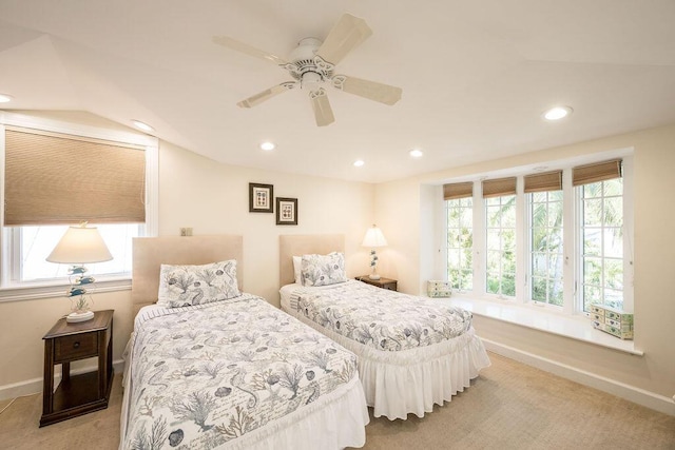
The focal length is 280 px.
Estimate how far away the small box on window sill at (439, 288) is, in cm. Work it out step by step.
Edge pixels: (426, 288), (452, 288)
Physical size ≈ 37.7 cm
Apparent size = 452 − 426 = 26 px
Depth = focal length × physical size / apparent size = 280 × 37.7 / 26 = 406.0 cm
